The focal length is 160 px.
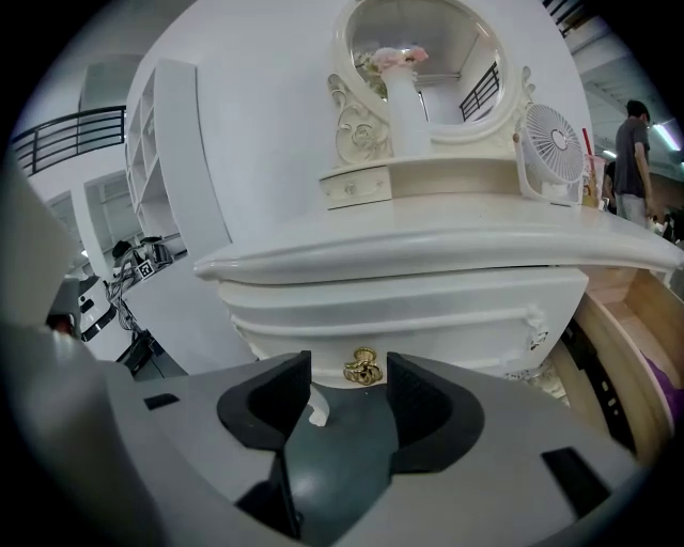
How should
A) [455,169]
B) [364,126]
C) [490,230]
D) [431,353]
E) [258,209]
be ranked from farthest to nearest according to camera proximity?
[258,209] > [364,126] > [455,169] > [431,353] > [490,230]

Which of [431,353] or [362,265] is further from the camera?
[431,353]

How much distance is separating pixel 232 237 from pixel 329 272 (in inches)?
35.79

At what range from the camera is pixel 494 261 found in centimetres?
8.3

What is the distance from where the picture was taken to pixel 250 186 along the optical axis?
593mm

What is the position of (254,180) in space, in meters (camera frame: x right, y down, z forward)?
(-0.374, -0.399, 0.574)

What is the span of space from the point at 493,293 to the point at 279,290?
167 mm

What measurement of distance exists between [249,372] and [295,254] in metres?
0.08

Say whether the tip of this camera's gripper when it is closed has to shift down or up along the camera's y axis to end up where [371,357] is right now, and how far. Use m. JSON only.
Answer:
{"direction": "down", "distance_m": 0.020}

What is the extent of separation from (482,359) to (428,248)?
12.2 centimetres

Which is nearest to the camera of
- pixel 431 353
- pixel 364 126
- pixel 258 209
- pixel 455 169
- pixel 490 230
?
pixel 490 230

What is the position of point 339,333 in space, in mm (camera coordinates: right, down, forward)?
(-3, 45, 118)

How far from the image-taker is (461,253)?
8.6cm

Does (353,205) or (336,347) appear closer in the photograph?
(336,347)

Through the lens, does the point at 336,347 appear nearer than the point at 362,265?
No

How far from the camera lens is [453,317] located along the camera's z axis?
9.9 cm

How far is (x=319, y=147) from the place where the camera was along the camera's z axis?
0.45 m

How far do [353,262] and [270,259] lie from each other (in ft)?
0.22

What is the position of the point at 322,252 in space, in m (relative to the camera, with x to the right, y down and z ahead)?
(-0.015, -0.015, 0.109)

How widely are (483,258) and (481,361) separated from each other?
0.334 feet

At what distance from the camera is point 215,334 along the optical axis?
2.416 feet

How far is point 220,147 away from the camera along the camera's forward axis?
531mm

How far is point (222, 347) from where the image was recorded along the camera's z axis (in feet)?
2.50

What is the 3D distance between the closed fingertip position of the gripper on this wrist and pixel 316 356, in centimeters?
4.8

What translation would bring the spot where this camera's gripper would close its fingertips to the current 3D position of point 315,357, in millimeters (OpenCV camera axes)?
(-20, 27, 38)

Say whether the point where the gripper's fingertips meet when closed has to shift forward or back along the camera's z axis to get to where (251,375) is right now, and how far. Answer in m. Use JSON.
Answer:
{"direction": "back", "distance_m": 0.041}

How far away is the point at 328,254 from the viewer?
0.11 meters
